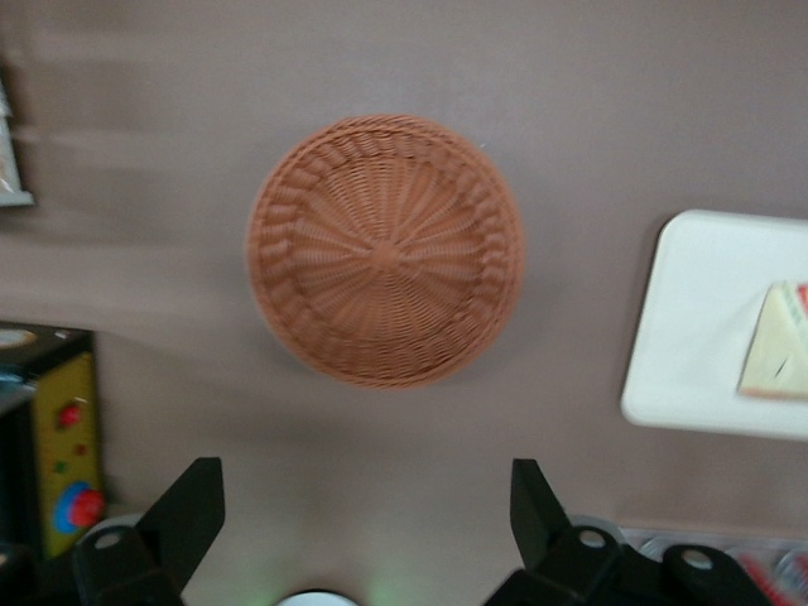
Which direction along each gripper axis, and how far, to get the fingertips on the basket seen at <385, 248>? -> 1.0 cm to the left, 5.6 cm up, 40.5 cm forward
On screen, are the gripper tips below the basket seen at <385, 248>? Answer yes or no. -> Yes
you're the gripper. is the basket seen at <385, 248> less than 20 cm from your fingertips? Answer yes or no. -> No
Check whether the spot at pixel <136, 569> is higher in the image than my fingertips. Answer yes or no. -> No
